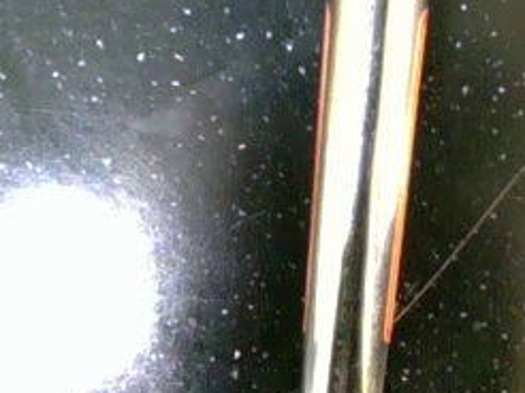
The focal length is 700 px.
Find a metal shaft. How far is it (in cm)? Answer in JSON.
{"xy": [376, 7], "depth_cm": 7.0}
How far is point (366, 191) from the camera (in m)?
0.08
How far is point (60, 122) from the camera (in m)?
0.08
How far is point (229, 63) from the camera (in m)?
0.08
